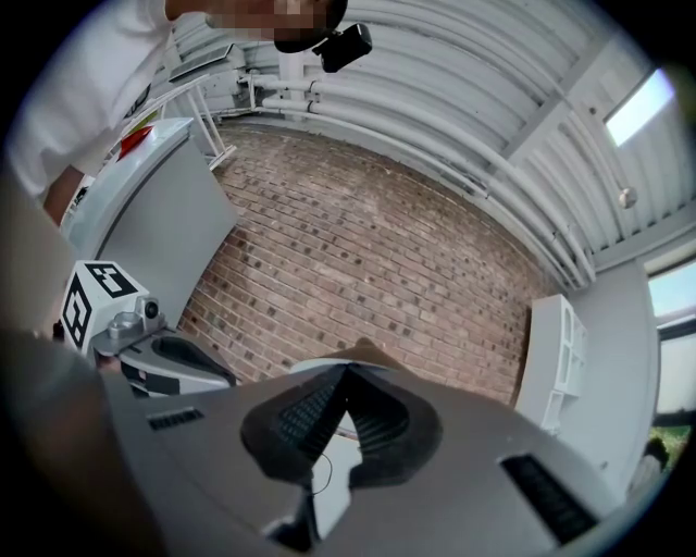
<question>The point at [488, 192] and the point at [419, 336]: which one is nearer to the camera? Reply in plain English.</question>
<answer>It looks like the point at [419, 336] is nearer.</answer>
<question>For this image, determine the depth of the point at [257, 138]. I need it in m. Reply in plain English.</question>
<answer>It's about 1.084 m away.</answer>
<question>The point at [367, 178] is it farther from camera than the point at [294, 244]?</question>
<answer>Yep</answer>
